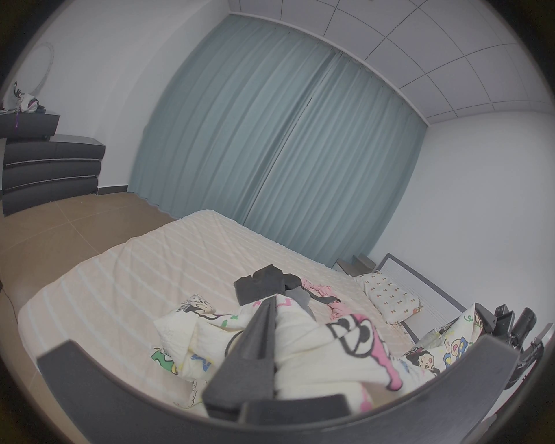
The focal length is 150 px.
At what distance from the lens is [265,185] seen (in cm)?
154.3

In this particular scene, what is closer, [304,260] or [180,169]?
[304,260]

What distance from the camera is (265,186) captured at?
1.548 m

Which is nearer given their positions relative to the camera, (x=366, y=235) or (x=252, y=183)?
(x=252, y=183)

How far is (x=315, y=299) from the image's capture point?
32.22 inches

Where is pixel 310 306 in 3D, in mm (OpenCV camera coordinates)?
(181, 459, 730)

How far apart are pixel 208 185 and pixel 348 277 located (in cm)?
180.0

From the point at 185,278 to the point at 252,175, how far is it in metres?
1.238

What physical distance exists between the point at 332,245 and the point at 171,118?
2.474m

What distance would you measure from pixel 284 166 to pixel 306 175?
0.856ft

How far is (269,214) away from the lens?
5.359 feet

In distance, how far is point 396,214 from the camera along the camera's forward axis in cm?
164.9

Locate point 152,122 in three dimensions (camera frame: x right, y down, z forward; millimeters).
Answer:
(-1519, -1210, 1287)

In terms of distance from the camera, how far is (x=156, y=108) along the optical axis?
1239 millimetres

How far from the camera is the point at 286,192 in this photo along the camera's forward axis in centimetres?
158.4

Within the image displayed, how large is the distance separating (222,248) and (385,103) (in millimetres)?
2441

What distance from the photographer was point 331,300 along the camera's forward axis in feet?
2.670

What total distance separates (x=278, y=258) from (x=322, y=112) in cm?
156.8

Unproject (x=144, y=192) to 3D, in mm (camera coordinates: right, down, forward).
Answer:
(-1685, -369, 1512)

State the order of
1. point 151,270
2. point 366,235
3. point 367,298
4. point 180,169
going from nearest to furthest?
point 151,270, point 367,298, point 180,169, point 366,235

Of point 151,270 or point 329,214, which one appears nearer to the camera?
point 151,270

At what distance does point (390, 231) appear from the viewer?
5.405 ft

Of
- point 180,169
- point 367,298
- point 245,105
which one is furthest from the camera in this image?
point 180,169
